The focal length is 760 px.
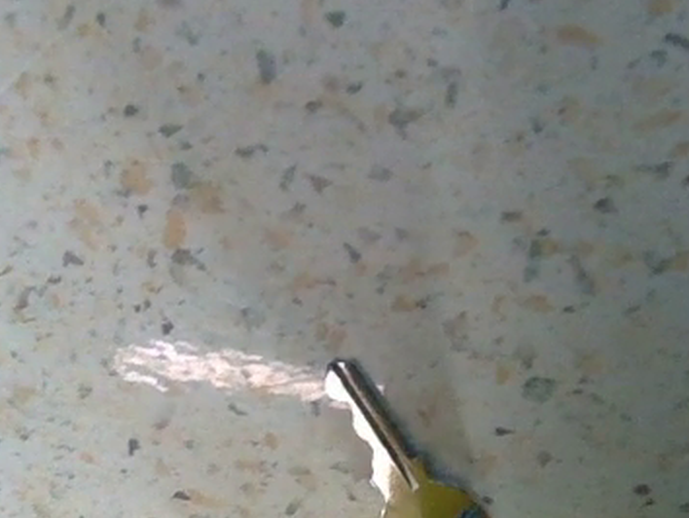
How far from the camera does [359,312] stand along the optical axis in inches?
3.39

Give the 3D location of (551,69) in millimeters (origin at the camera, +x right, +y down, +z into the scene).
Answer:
(20, -18, 72)

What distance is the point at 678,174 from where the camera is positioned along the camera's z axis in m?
0.071

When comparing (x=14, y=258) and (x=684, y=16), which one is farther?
(x=14, y=258)

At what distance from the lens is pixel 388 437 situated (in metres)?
0.089

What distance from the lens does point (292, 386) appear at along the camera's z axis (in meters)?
0.092

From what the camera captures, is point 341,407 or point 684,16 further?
point 341,407

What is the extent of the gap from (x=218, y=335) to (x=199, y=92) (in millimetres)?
28

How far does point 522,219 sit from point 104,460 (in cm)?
6.5

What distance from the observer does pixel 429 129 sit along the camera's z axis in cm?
7.8

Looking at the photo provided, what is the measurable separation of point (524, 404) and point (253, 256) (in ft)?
0.114

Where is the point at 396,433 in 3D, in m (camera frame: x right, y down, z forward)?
(0.006, 0.021, 0.089)

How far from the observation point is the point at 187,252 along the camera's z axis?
9.1 cm

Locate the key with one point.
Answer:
(392, 460)

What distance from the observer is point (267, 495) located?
98mm

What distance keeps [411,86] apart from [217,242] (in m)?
0.029

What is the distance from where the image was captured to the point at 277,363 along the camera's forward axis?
0.301 ft
